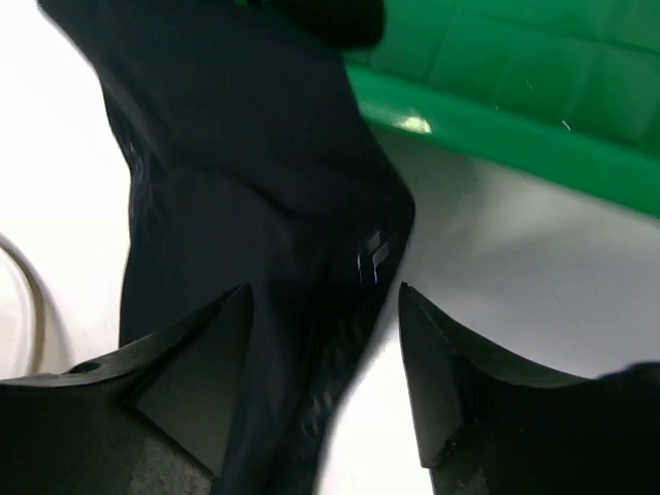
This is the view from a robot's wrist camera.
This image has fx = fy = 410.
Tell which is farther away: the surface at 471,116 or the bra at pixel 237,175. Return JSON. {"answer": "bra at pixel 237,175"}
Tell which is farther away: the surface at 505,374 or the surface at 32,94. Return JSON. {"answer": "surface at 32,94"}
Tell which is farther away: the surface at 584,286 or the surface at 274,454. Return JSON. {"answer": "surface at 274,454"}
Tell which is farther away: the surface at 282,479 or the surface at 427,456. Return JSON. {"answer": "surface at 282,479"}
